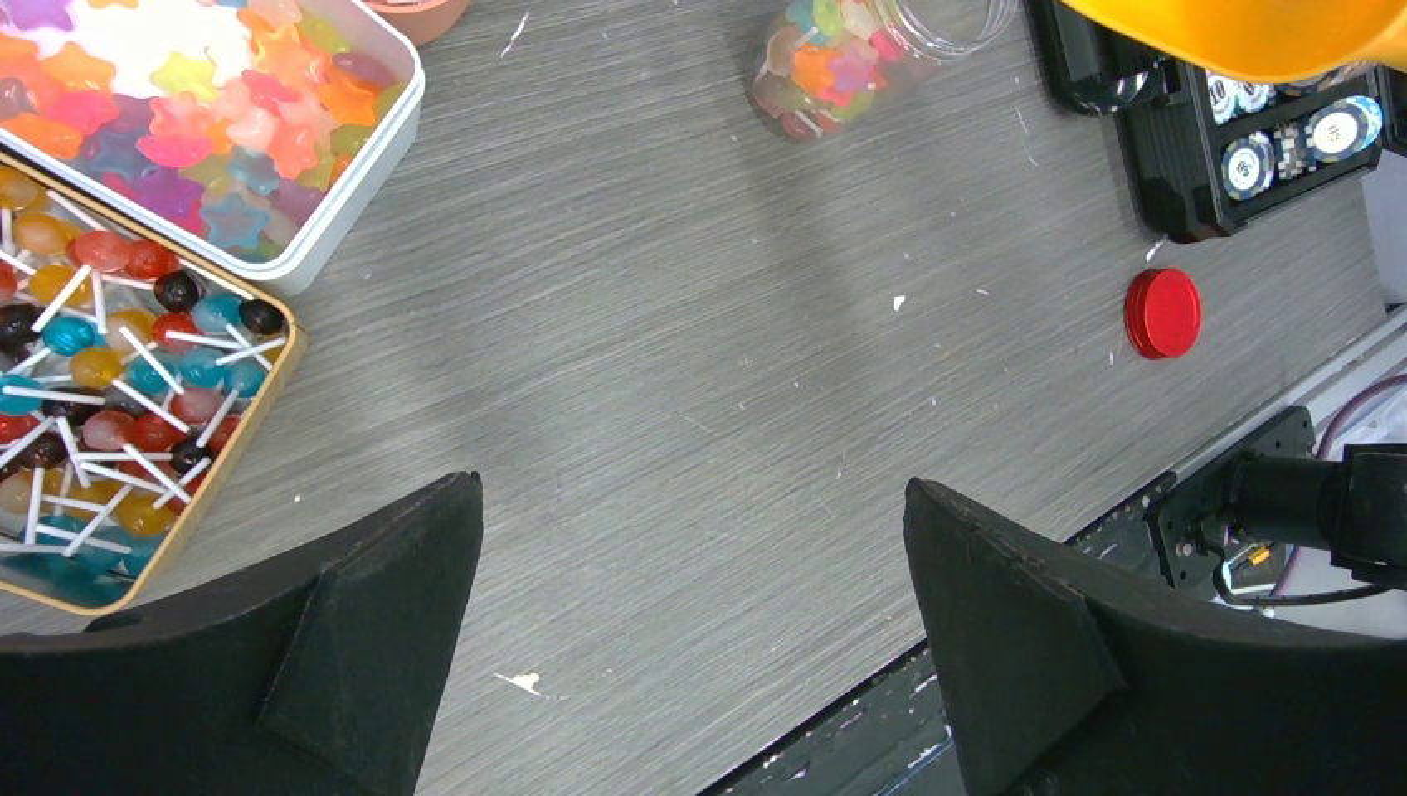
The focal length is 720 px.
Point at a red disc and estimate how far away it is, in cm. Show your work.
Pixel: (1160, 305)
Edge pixels: (1163, 269), (1163, 357)
Size in the image = 357 − 269 = 88 px
Actual size ≈ 6.1 cm
Depth = focal length × actual size / size in the image = 720 × 6.1 / 88 = 49.9 cm
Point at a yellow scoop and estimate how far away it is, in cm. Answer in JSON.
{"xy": [1258, 40], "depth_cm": 22.7}
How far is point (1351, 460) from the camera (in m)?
0.454
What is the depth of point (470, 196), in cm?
31.4
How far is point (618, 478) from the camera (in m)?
0.344
